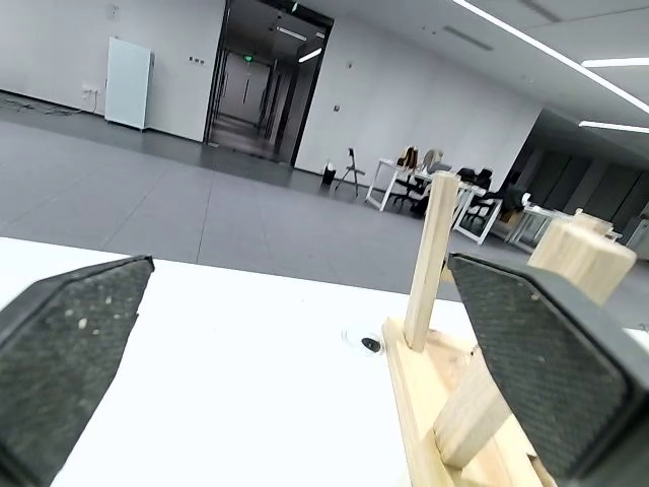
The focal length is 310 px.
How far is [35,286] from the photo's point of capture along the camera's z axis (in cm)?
7.4

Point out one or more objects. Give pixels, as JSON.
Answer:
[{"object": "stool", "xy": [436, 405]}]

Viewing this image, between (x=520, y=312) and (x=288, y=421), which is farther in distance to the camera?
(x=288, y=421)

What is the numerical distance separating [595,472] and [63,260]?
1.542ft

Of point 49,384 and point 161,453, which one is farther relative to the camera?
point 161,453

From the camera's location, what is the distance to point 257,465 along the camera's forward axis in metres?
0.23

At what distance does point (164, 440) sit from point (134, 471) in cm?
2.5

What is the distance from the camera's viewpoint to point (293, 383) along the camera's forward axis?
30.4cm

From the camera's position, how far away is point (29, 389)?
0.07 meters

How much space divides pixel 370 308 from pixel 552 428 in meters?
0.40

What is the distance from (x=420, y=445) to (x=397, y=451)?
2.3 centimetres

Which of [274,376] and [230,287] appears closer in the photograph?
[274,376]

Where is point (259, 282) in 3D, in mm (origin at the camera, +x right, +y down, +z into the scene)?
(-83, 43, 442)

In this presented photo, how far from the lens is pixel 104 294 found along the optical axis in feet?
0.28

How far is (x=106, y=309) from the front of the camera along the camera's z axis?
87 mm

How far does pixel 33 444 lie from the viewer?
0.07 meters

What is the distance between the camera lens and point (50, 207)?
180.1 centimetres

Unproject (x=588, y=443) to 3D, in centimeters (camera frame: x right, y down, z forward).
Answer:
(5.7, 4.0, 6.3)
